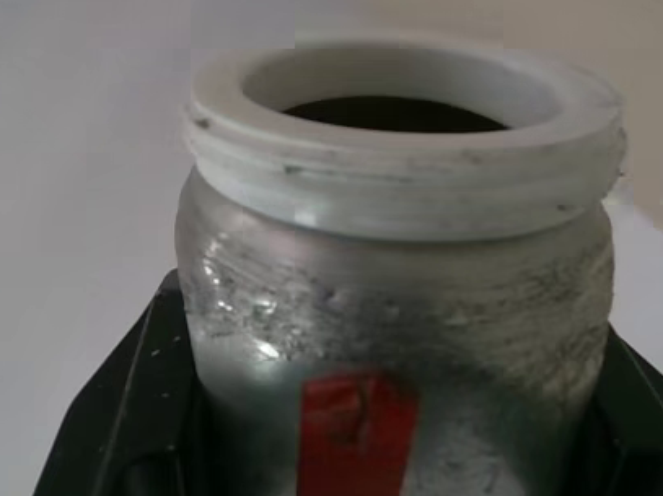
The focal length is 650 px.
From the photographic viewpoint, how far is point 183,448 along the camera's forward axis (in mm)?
60

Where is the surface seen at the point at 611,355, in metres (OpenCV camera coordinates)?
(0.031, 0.012, 0.074)

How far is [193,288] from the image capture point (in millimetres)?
62

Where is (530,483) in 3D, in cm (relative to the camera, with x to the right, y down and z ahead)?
(2.0, 2.4, 6.5)

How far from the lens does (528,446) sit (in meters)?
0.063

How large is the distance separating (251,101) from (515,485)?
1.79 inches

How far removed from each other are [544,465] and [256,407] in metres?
0.030

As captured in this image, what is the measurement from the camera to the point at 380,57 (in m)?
0.071

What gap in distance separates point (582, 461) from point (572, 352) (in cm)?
1.4

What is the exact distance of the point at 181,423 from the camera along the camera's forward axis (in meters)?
0.061

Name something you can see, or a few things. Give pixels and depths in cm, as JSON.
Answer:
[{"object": "jar", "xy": [393, 361], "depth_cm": 5.7}]

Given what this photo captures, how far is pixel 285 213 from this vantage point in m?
0.055

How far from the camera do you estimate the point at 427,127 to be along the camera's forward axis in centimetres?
7.4

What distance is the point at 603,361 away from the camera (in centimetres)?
7.3
